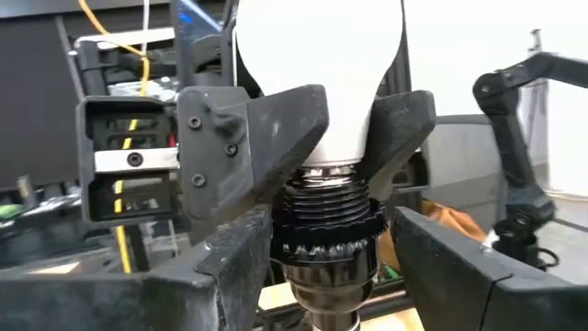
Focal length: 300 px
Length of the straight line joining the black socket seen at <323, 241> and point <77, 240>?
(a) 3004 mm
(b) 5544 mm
a
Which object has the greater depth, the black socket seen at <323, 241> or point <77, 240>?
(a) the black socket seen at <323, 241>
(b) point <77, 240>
b
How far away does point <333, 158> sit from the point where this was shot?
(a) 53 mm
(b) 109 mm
b
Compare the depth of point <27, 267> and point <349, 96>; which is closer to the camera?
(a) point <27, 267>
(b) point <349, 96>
b
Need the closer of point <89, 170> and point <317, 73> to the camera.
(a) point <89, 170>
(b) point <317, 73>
b
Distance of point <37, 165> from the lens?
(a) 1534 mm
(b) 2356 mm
b
